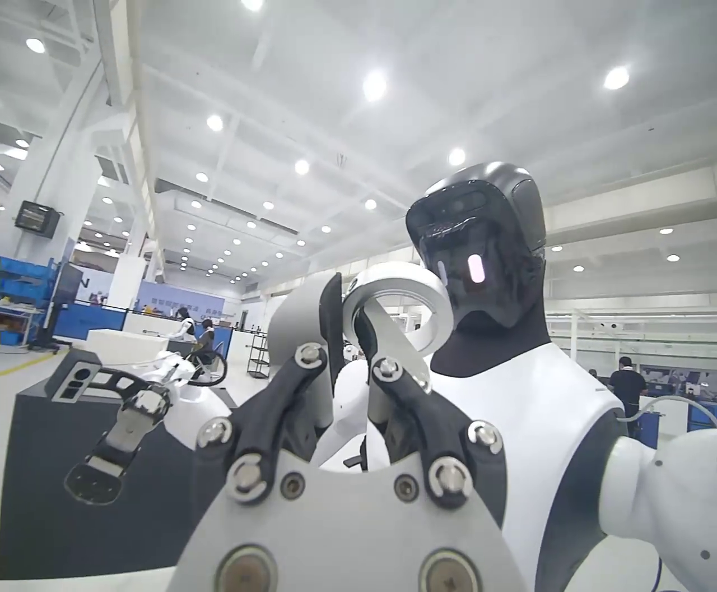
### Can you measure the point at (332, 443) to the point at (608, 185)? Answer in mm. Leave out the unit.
6083

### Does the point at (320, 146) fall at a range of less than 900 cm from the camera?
yes

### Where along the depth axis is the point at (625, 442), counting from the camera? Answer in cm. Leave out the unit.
23.5

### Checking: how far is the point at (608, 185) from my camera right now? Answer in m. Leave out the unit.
4.158

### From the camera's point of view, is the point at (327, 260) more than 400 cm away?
yes

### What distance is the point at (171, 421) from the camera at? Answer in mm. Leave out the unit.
453

